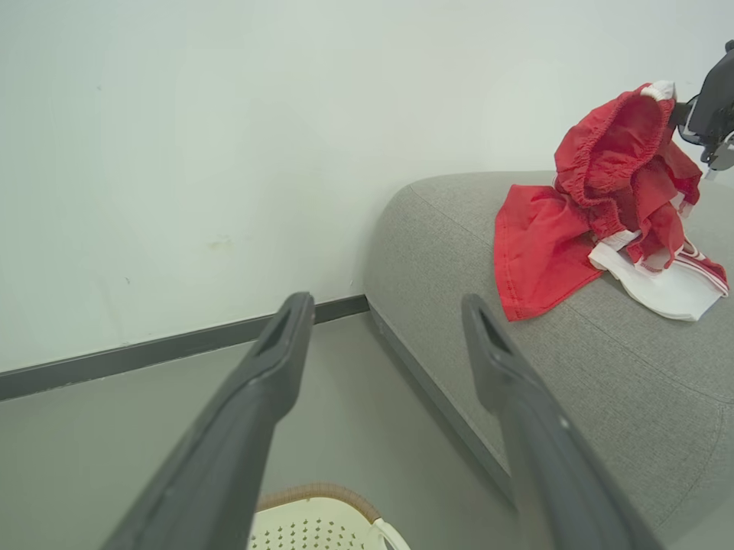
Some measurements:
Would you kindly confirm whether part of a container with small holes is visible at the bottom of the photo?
Yes, it is.

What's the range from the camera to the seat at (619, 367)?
That's 0.326 m.

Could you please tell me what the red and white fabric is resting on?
The red and white fabric is resting on the grey upholstered piece of furniture.

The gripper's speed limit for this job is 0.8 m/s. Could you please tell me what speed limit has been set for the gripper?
The gripper's speed limit is set to 0.8 m/s.

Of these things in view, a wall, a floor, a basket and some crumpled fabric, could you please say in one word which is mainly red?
Fabric

